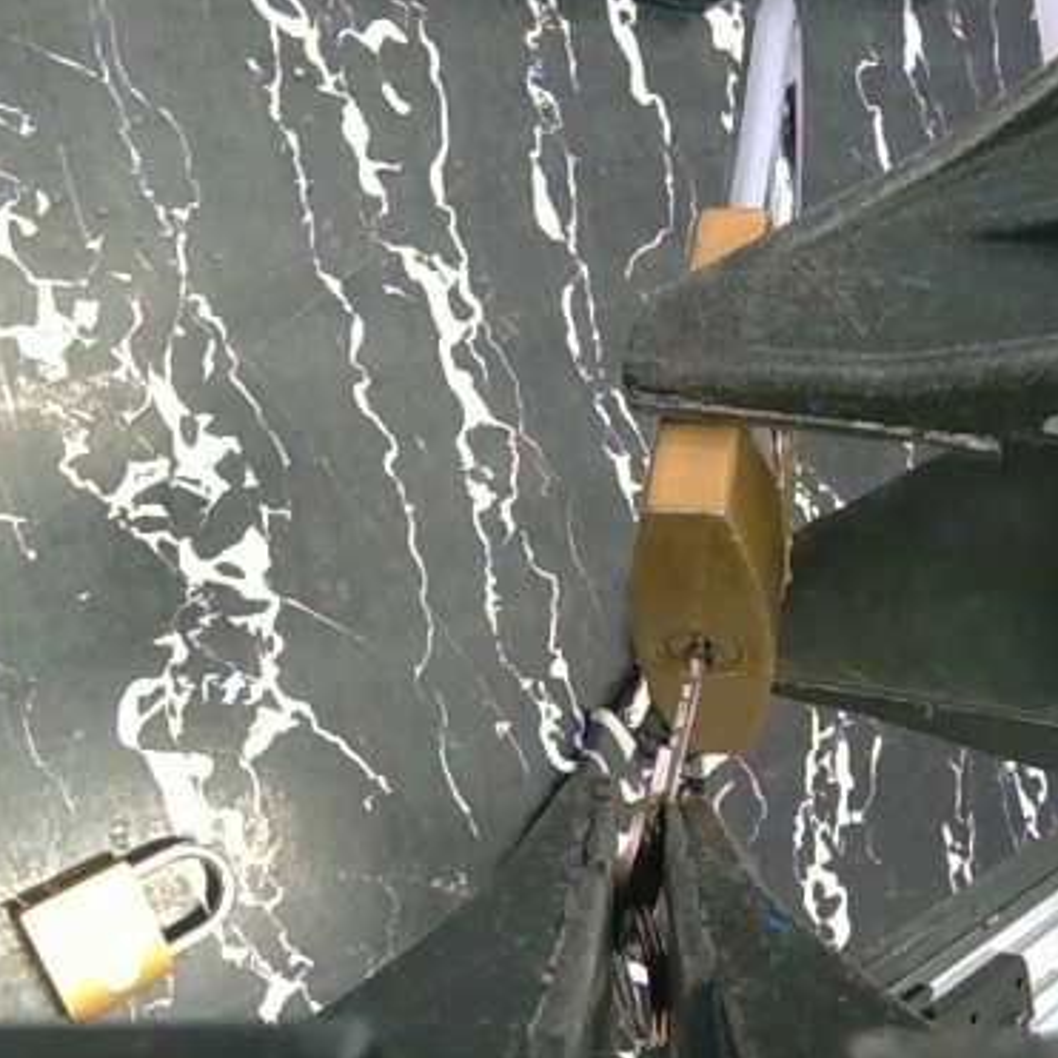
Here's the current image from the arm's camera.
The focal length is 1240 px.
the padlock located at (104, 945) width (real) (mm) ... 40
